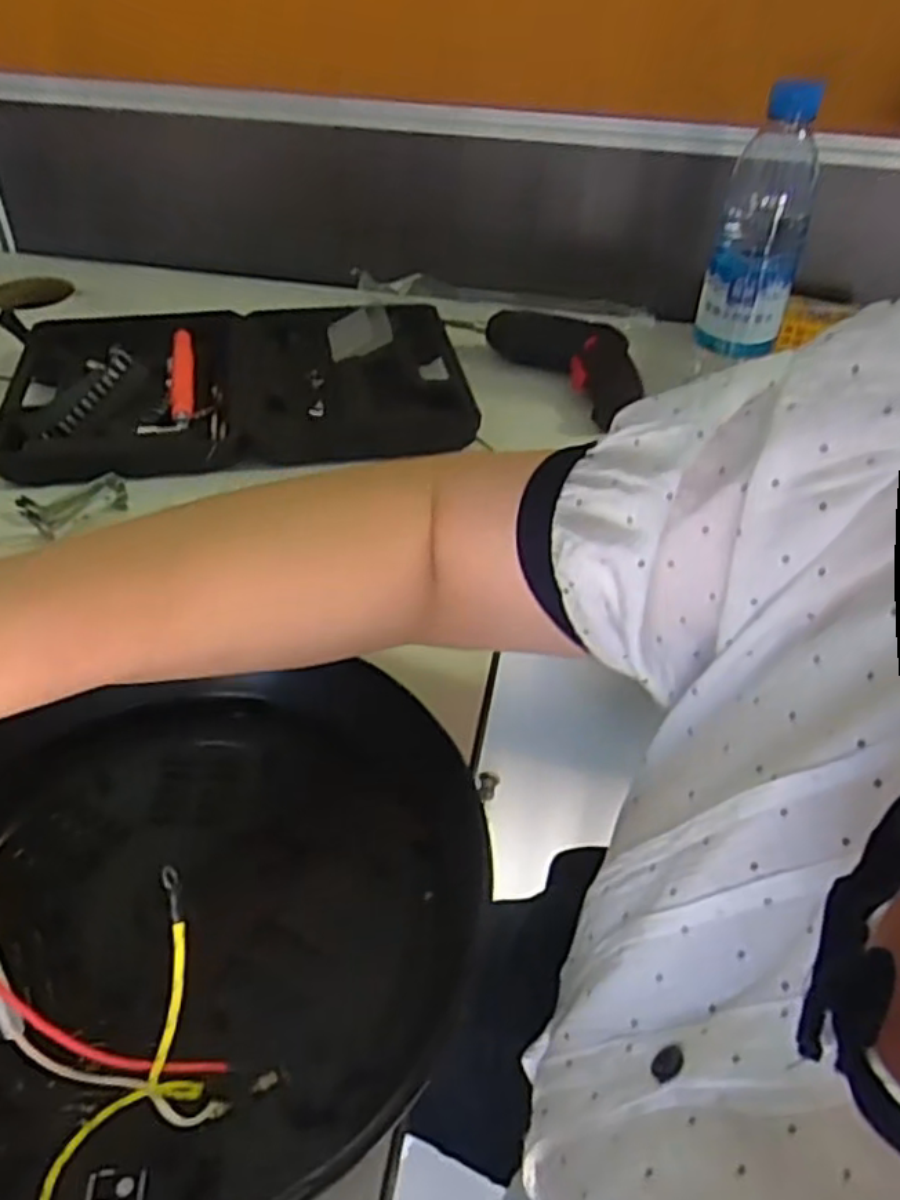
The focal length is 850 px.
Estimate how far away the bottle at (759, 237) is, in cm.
60.3
